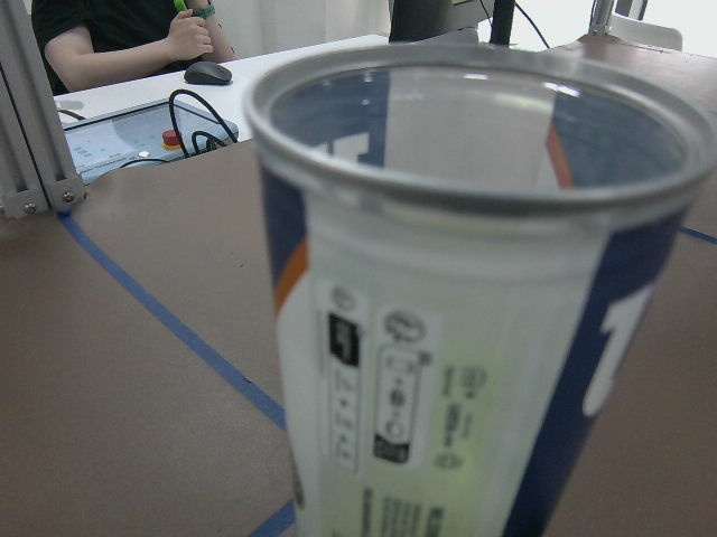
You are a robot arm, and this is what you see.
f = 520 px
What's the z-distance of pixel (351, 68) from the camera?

About 169 mm

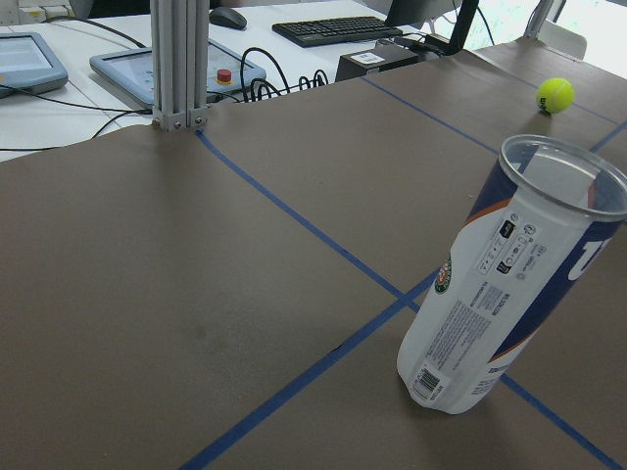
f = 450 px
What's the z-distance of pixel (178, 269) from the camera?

About 426 mm

